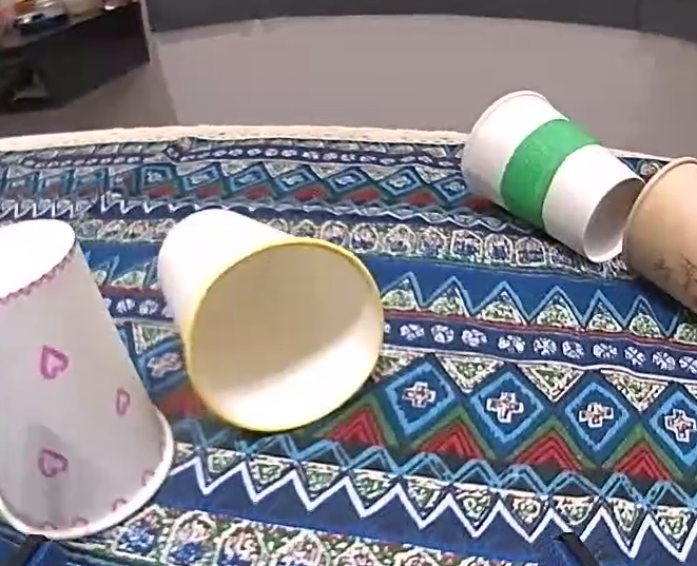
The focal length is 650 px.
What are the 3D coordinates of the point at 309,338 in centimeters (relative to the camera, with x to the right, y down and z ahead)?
(-1.5, 2.1, 24.3)

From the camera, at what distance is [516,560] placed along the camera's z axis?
18.4cm

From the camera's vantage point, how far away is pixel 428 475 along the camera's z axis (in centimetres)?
21.8

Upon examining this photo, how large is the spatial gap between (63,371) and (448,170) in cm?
33.4

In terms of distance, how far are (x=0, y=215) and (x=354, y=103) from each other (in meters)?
0.839

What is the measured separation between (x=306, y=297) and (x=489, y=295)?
0.382 feet

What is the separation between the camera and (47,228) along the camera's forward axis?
0.636 feet

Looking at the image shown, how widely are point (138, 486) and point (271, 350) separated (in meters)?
0.069

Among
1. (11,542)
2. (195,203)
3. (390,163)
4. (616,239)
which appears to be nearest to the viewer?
(11,542)

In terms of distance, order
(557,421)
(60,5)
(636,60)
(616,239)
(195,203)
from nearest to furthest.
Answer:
(557,421), (616,239), (195,203), (636,60), (60,5)

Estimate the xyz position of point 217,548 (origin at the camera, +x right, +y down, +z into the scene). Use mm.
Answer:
(-42, 85, 193)

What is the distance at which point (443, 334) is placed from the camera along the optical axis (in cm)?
28.7

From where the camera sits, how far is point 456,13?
1.044 m

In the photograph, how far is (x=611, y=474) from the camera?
0.210m

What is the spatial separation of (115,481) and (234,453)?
47 millimetres

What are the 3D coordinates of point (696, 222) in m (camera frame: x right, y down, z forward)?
(0.159, -0.032, 0.266)

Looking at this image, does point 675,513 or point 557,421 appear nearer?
point 675,513

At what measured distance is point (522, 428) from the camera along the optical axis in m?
0.235

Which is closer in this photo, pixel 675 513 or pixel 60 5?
pixel 675 513

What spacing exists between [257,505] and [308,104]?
3.578 feet

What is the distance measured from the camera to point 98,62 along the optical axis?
3.674 ft

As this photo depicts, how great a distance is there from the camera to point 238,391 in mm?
230

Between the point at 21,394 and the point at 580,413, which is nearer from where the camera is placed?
the point at 21,394
